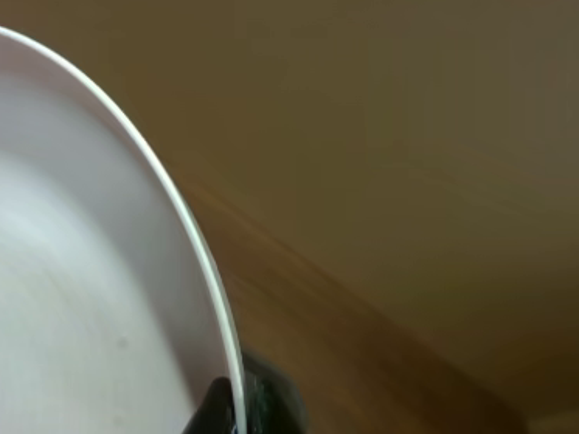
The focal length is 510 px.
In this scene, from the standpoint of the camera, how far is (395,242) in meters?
0.668

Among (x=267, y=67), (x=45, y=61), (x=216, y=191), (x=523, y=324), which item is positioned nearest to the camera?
(x=45, y=61)

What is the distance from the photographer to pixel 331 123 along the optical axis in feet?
1.820

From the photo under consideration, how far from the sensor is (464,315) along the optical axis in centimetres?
75.8

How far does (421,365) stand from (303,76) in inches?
18.78

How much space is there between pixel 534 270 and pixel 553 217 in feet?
0.304

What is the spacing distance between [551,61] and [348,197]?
0.249 metres

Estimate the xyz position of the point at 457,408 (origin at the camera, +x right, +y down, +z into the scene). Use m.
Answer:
(0.247, 0.285, 0.771)

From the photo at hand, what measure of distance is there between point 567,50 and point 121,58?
0.433 meters

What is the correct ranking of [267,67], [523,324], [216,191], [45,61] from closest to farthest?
[45,61]
[267,67]
[216,191]
[523,324]

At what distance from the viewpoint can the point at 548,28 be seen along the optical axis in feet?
1.568

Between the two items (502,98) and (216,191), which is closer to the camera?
(502,98)

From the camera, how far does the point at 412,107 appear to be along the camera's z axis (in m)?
0.538

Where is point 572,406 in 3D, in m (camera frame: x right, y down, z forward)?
(0.473, 0.320, 0.890)

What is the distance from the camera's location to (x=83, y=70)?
0.523 metres

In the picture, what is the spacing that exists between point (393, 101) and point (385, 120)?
2.3 centimetres

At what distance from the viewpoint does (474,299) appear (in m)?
0.733

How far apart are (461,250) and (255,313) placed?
0.285m

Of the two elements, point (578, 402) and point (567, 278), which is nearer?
point (567, 278)

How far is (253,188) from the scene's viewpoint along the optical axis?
0.620m

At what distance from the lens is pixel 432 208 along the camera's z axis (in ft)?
2.057

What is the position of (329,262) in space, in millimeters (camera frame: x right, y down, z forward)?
(54, 63, 700)

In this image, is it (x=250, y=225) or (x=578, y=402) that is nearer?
(x=250, y=225)
